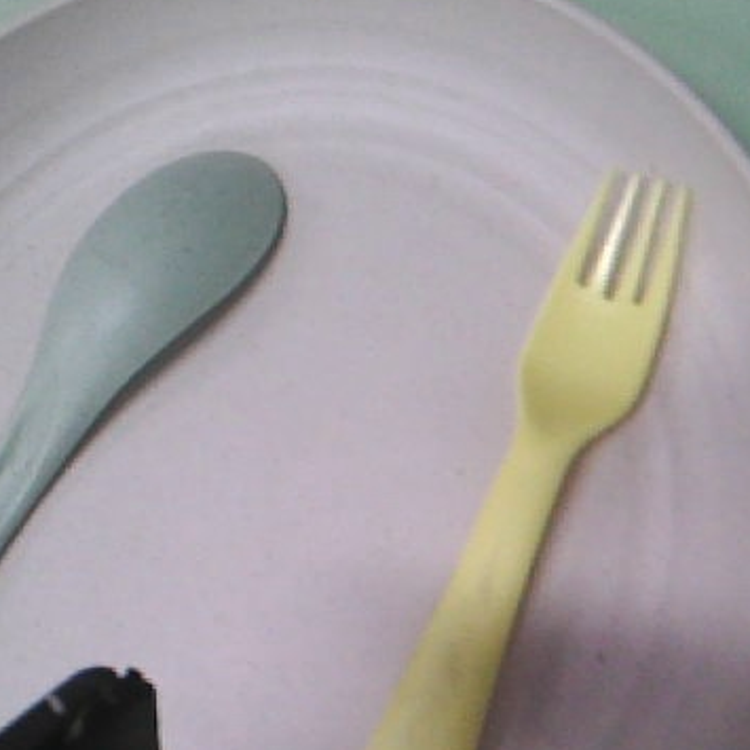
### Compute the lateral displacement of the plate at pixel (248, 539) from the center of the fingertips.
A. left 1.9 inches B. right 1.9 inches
A.

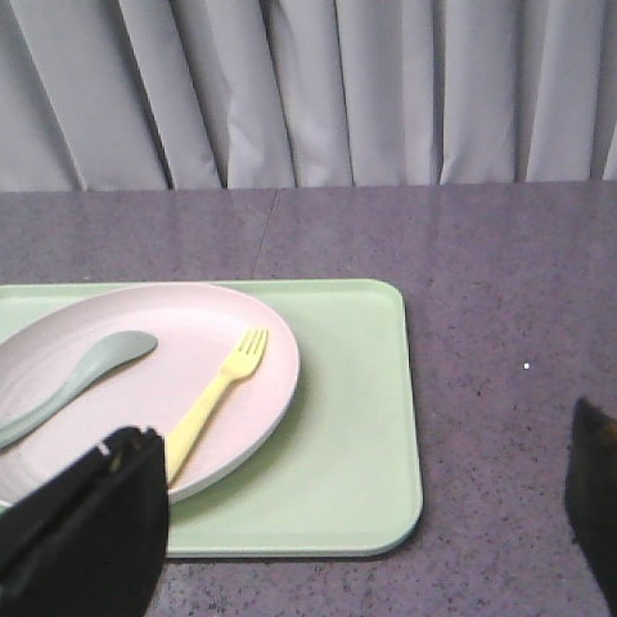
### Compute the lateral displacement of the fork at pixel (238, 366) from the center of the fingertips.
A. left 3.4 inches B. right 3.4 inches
A.

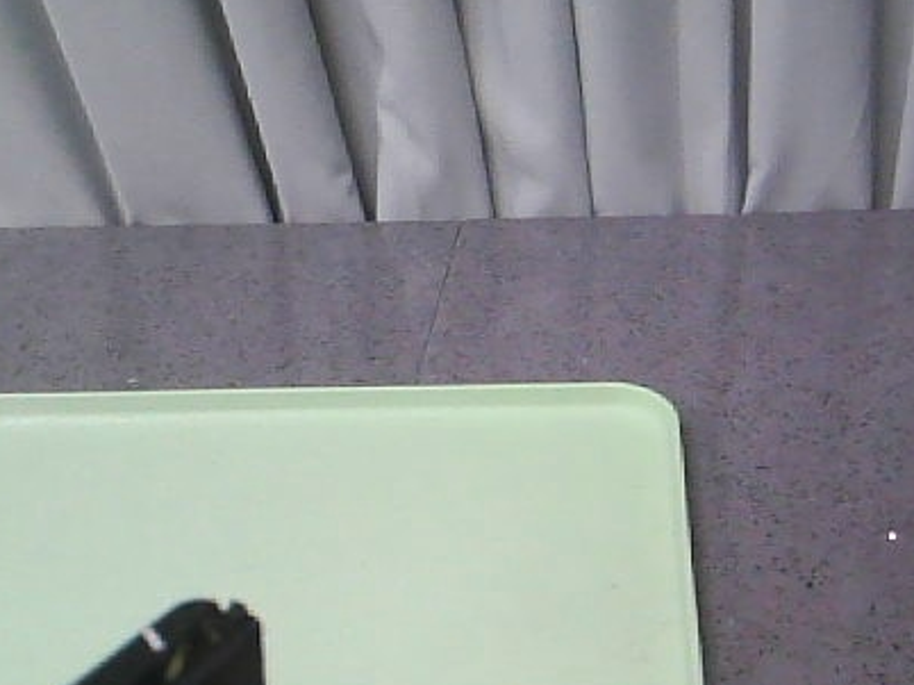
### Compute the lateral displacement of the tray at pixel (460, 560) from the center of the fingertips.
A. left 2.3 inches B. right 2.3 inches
A.

